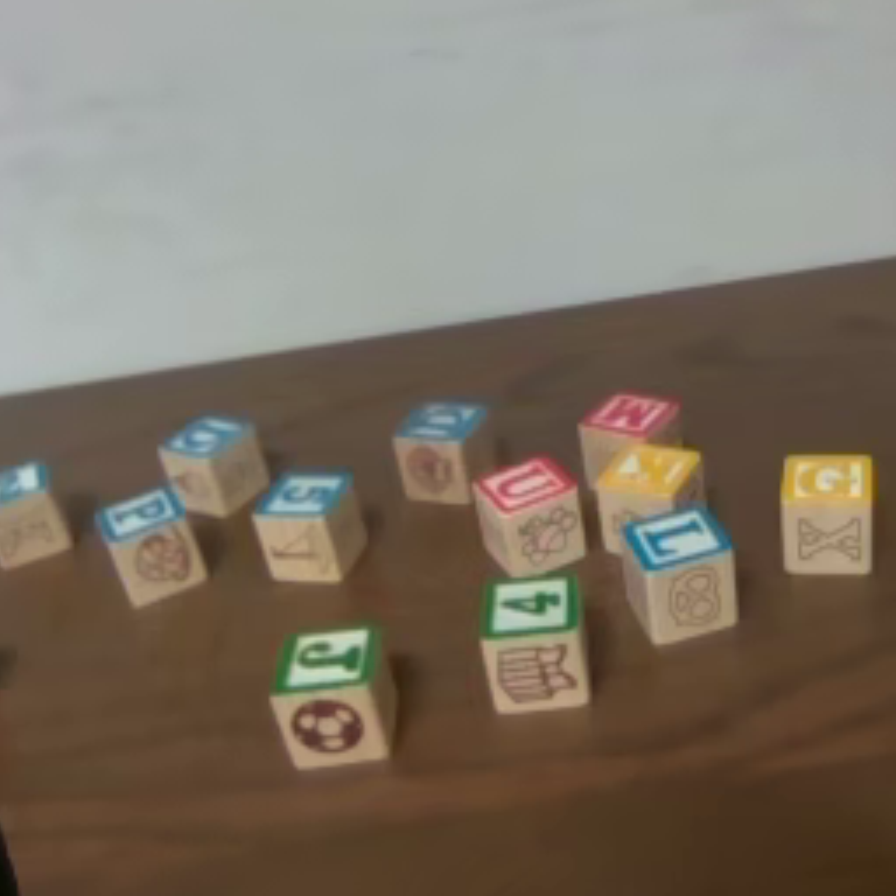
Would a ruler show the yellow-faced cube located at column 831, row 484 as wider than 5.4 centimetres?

Nope.

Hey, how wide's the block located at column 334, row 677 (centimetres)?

About 3.6 centimetres.

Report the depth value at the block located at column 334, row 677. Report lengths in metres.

About 0.335 metres.

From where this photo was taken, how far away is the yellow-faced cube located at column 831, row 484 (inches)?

About 15.3 inches.

